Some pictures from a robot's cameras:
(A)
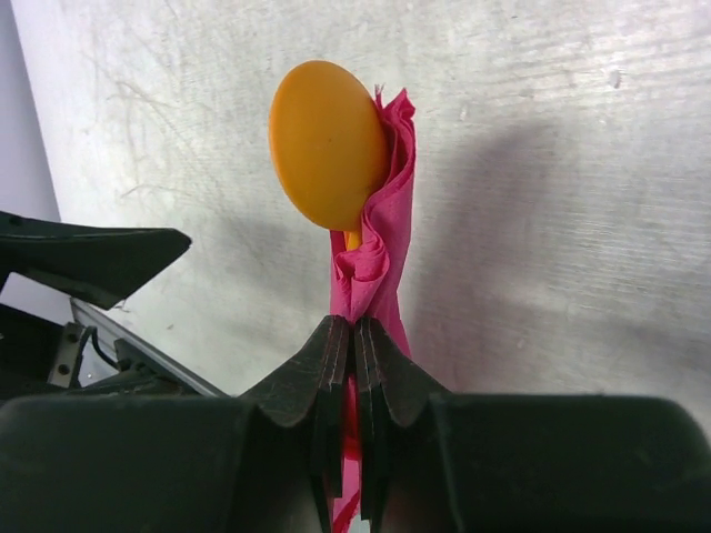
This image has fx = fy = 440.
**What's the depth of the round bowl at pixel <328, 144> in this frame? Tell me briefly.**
Approximately 11.1 centimeters.

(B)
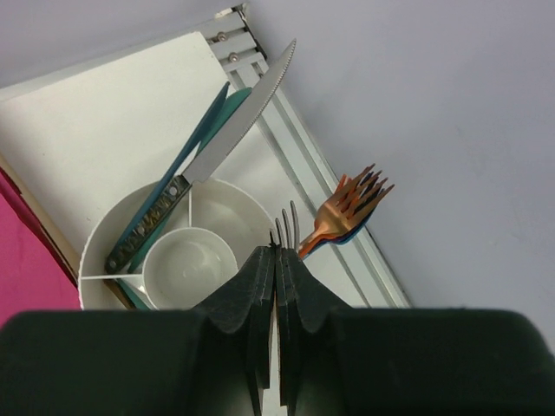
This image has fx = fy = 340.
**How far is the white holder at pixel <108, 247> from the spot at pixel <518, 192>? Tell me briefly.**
Close to 30.8 centimeters.

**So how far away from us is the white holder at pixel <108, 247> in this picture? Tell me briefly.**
Roughly 25.2 centimeters.

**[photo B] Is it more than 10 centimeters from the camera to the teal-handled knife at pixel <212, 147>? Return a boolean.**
true

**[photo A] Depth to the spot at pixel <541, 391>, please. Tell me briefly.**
It's about 17.9 centimeters away.

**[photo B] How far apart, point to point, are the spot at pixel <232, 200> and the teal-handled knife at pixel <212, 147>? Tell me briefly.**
It comes to 5.5 centimeters.

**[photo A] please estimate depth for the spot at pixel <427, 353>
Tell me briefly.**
Roughly 21.6 centimeters from the viewpoint.

